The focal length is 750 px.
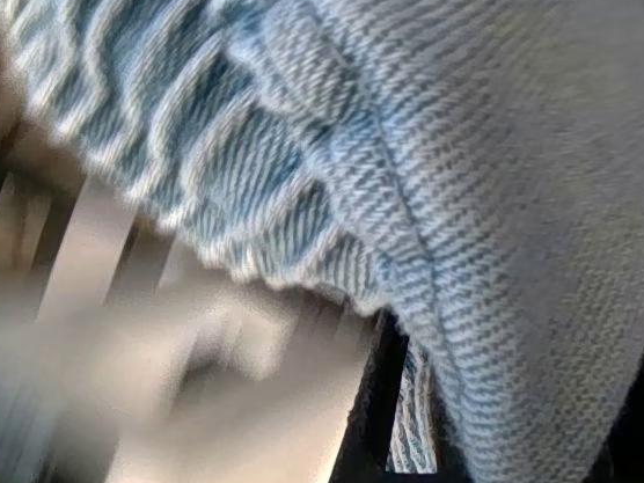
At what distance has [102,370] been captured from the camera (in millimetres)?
381

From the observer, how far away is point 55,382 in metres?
0.356

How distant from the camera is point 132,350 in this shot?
0.409 m

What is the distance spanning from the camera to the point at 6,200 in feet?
2.262

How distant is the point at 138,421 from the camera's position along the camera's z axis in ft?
1.188

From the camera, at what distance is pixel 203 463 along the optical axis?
36.3 centimetres

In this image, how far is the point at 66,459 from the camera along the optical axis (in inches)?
13.31

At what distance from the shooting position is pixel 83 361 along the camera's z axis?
14.99 inches

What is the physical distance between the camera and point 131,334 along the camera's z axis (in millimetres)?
423
